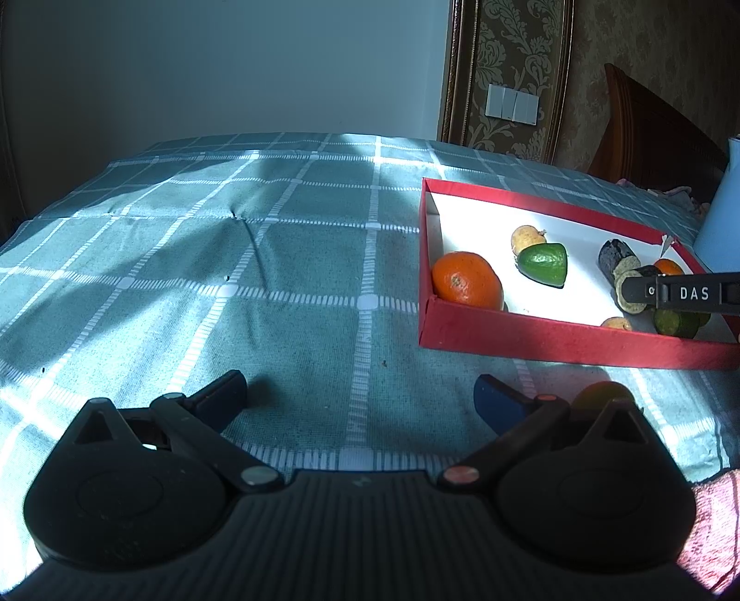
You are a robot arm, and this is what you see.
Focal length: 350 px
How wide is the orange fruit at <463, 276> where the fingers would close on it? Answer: Approx. 1.5 in
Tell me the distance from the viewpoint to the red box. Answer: Approx. 6.6 in
